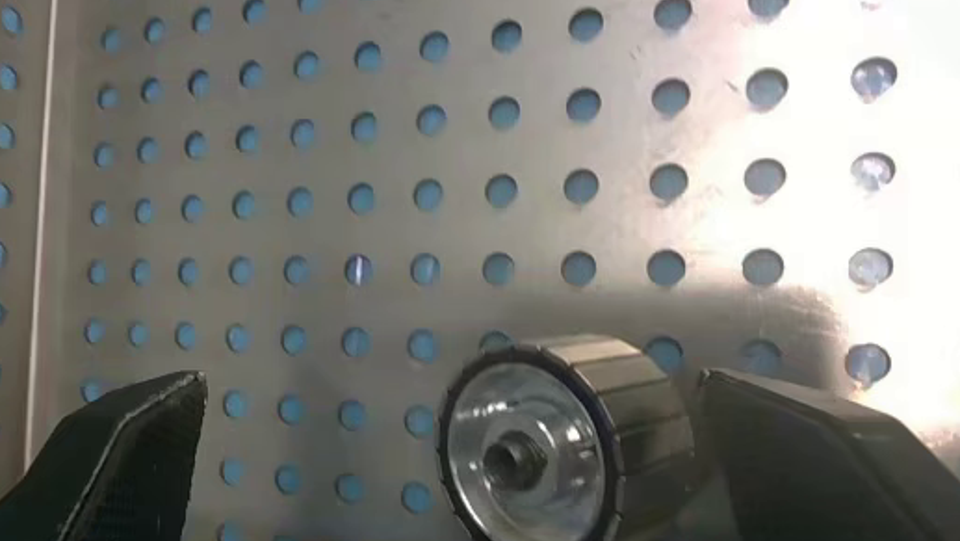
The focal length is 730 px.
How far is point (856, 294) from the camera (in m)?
0.11
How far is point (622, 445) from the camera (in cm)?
10.1
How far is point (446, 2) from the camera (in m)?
0.14
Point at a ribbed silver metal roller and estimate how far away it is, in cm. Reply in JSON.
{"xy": [569, 465], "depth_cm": 10.2}
